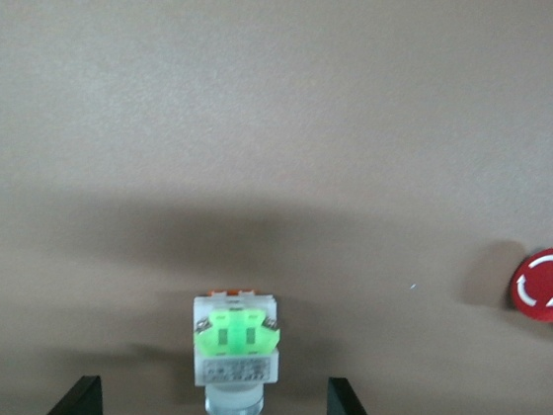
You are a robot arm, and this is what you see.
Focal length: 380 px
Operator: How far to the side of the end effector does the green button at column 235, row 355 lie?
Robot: Looks like 0.8 cm to the right.
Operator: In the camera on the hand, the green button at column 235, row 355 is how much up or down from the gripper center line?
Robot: 1.2 cm up relative to the gripper axis.
